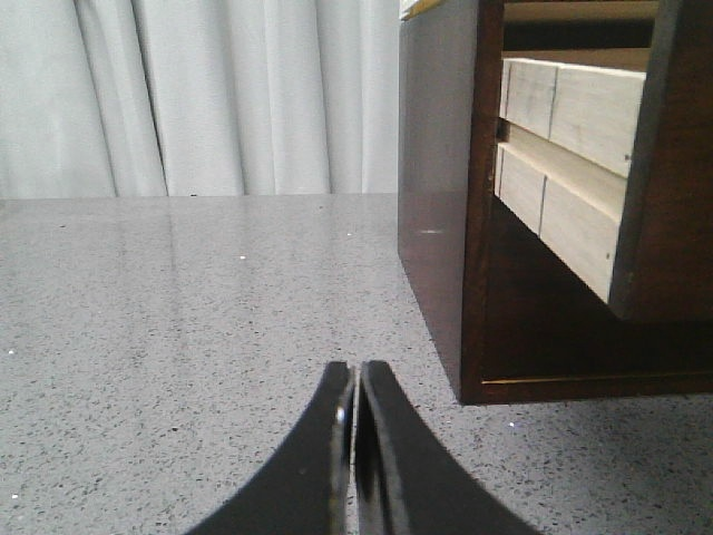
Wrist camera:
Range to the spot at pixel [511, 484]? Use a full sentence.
The spot at pixel [511, 484] has a depth from the camera of 24.1 centimetres.
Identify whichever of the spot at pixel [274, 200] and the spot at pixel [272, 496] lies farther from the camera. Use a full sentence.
As for the spot at pixel [274, 200] and the spot at pixel [272, 496], the farther away is the spot at pixel [274, 200].
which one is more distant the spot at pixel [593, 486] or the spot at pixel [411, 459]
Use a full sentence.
Seen from the camera, of the spot at pixel [593, 486] and the spot at pixel [411, 459] the further one is the spot at pixel [593, 486].
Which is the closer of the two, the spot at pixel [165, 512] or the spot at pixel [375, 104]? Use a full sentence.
Comparing the spot at pixel [165, 512] and the spot at pixel [375, 104], the smaller distance from the camera belongs to the spot at pixel [165, 512].
